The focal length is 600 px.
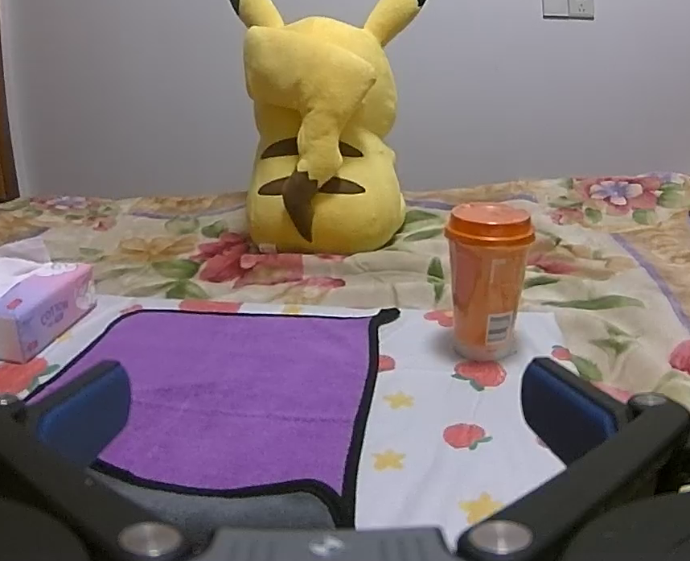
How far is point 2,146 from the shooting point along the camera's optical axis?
1872mm

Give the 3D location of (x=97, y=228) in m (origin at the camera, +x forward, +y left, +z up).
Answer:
(1.033, 0.457, 0.089)

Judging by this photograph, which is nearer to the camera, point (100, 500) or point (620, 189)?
point (100, 500)

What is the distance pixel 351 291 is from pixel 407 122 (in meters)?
1.18

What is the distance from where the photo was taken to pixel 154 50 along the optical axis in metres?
1.79

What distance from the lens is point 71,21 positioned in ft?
5.81

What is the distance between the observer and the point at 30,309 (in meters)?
0.55

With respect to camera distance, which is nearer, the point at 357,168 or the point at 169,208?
the point at 357,168

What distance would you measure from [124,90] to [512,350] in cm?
172.4

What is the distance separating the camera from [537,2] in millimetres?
1615

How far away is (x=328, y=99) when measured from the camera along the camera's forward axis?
2.587 feet

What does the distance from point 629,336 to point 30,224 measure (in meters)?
0.98

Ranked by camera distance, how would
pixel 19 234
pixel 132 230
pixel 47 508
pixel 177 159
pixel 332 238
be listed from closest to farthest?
pixel 47 508
pixel 332 238
pixel 19 234
pixel 132 230
pixel 177 159

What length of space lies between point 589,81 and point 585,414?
6.086ft

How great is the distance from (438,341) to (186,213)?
2.266ft

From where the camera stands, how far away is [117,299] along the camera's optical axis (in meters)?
0.70

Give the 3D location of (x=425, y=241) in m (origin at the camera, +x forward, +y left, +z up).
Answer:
(0.908, -0.123, 0.059)

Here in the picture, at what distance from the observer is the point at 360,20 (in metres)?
1.70

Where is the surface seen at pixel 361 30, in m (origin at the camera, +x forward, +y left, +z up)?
(0.878, -0.027, 0.390)

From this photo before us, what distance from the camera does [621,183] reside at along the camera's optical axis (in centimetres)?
106.6

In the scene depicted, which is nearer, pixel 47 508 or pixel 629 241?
pixel 47 508

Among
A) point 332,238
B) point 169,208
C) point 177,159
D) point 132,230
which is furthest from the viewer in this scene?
point 177,159

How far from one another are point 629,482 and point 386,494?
33.3 centimetres
